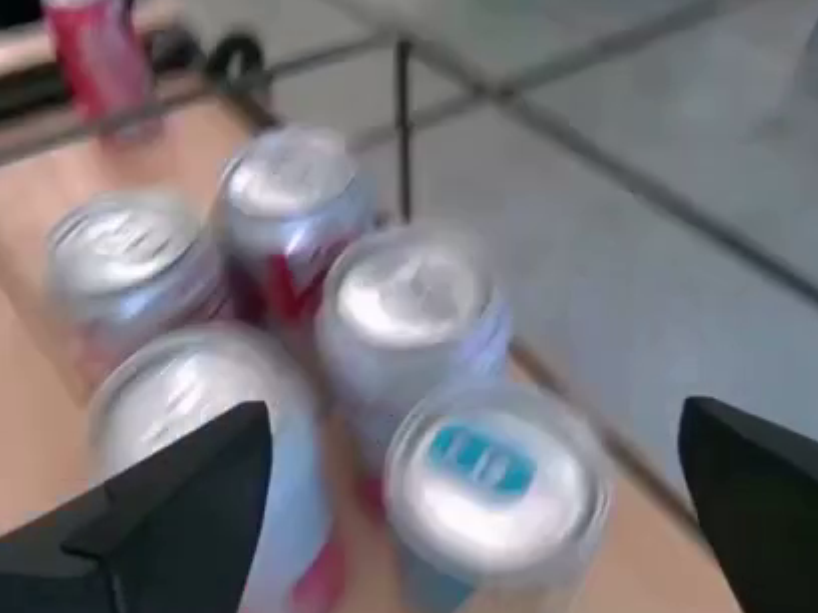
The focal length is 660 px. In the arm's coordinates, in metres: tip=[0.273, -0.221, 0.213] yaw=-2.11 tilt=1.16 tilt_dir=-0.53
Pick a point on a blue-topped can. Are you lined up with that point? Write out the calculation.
Blue-topped can: at (492, 491)
Where the gripper would land, going straight down: (458, 554)
Gap right in the image ≈ 0.008 m
Gap up in the image ≈ 0.014 m
Image right, in the arm's axes = (cos(yaw), sin(yaw)) = (cos(-2.11), sin(-2.11)) = (-0.513, -0.858)
Image up, in the arm's axes = (-sin(yaw), cos(yaw)) = (0.858, -0.513)
Move = gap right × image right + gap up × image up = 0.008 × (-0.513, -0.858) + 0.014 × (0.858, -0.513) = (0.008, -0.014) m
New position = tip + move = (0.273, -0.221) + (0.008, -0.014) = (0.281, -0.235) m
Distance to move = √(0.008² + (-0.014)²) = 0.016 m
Lined up (within 0.02 m)? 0.016 < 0.02, so yes
